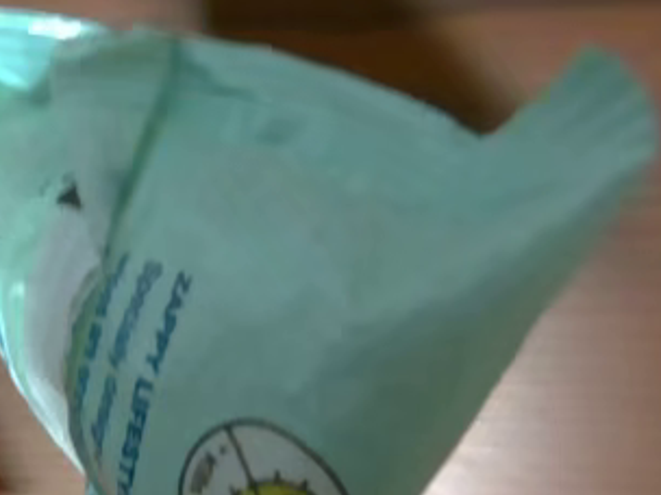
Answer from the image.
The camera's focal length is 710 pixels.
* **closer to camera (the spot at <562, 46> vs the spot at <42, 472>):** spot at <562, 46>
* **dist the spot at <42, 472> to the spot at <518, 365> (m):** 0.135
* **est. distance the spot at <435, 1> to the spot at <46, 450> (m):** 0.155
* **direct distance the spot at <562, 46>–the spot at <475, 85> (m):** 0.016
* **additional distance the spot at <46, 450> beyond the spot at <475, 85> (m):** 0.048
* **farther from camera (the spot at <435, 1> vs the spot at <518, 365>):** spot at <518, 365>
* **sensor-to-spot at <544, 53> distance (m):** 0.141
